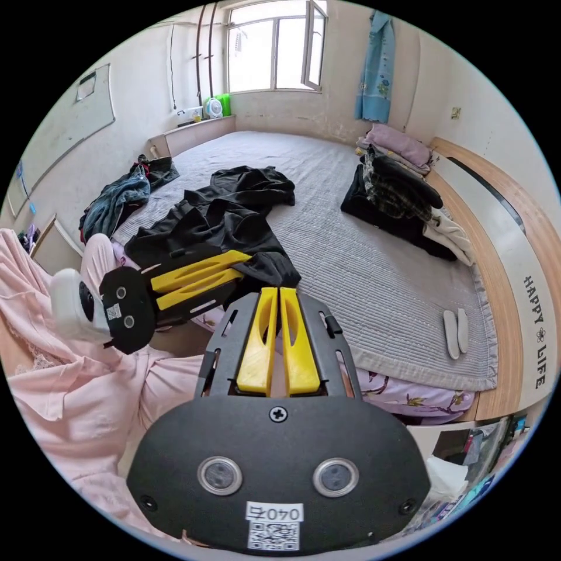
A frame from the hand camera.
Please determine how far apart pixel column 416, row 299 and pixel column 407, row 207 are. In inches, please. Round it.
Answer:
14
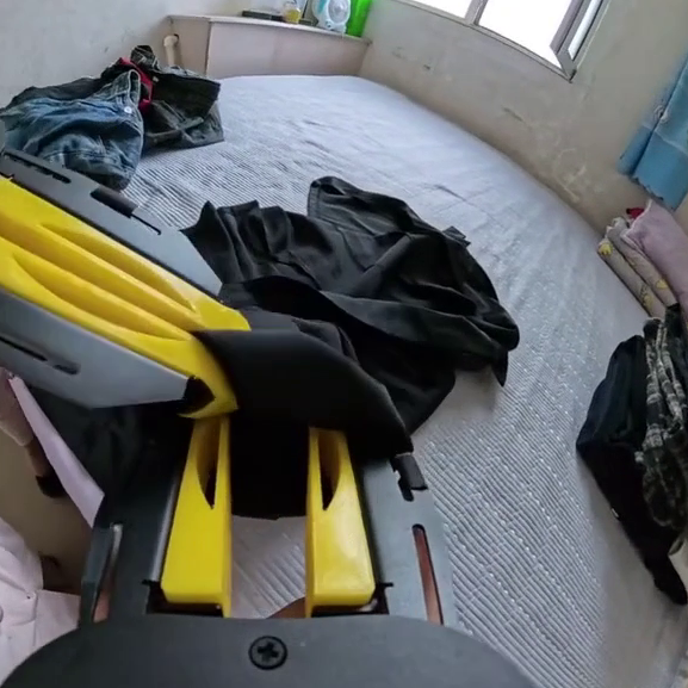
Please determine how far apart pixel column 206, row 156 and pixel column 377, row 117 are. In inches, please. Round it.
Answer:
40
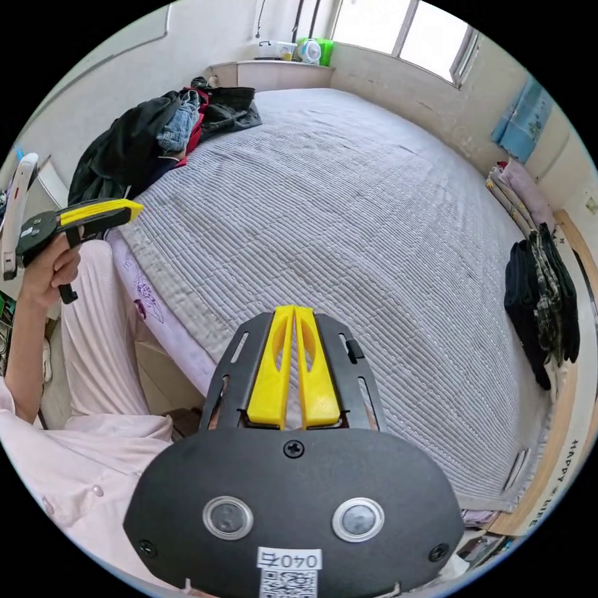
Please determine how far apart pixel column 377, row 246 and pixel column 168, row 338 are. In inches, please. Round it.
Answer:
17
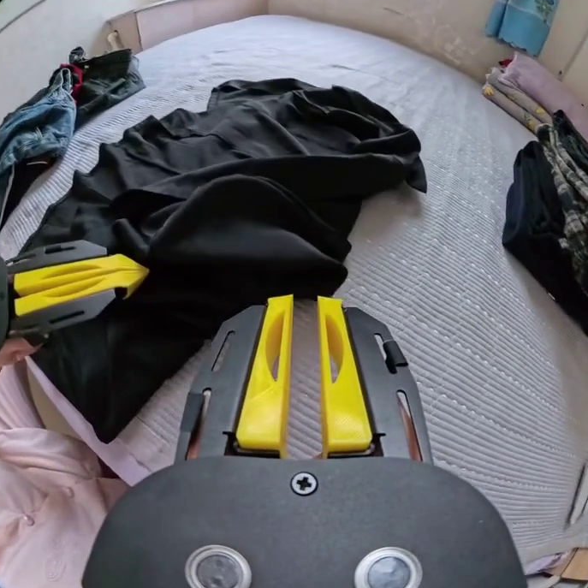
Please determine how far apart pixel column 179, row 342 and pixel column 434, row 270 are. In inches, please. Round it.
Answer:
14
